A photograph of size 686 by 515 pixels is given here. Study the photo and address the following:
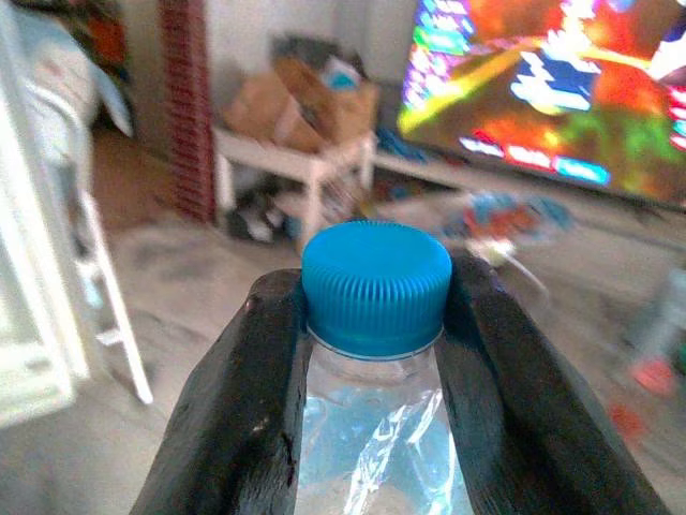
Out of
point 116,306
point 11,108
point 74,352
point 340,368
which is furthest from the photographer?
point 116,306

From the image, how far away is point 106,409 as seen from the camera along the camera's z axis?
1.001m

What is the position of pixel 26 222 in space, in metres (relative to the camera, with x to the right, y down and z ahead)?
(-0.409, -0.040, 0.553)

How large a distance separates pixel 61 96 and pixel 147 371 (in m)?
0.696

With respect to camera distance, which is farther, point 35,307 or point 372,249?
point 35,307

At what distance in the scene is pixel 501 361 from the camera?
0.063 metres

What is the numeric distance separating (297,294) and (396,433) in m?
0.045

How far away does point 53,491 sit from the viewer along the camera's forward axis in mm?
851

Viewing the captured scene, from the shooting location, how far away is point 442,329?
8.7 centimetres

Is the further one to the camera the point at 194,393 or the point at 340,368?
the point at 340,368

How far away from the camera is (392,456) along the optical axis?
104 mm

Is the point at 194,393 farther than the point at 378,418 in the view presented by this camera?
No

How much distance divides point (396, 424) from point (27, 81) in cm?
66.0

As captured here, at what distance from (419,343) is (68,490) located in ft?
3.456

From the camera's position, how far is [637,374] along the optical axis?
93.0 centimetres

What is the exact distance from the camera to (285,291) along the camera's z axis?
0.261 ft

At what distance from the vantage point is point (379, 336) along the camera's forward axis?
7.9 cm

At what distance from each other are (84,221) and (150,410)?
17.92 inches

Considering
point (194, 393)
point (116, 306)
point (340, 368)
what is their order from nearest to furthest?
point (194, 393) → point (340, 368) → point (116, 306)

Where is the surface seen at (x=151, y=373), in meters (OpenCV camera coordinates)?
(-0.491, 0.307, 1.099)

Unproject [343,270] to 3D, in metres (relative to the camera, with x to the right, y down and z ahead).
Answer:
(0.000, 0.003, 0.080)

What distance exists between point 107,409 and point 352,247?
3.694 feet

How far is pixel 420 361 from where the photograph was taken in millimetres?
86
